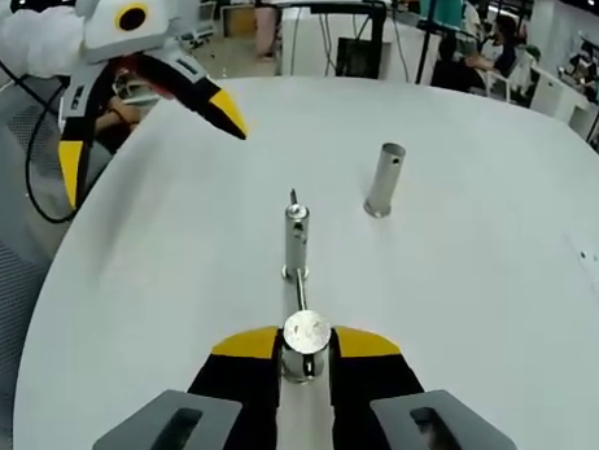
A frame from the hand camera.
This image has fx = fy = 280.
Operator: Length of the straight line joining the surface at (486, 90) and the surface at (419, 186)?
Robot: 2.368 m
Operator: What's nearer the camera in this picture, the surface at (444, 209) or the surface at (74, 123)?
Robot: the surface at (74, 123)
Operator: please estimate depth for the surface at (234, 309)
Robot: 0.178 m
Operator: Please compare the surface at (419, 186) and the surface at (248, 262) and say which is nearer to the camera.
Robot: the surface at (248, 262)
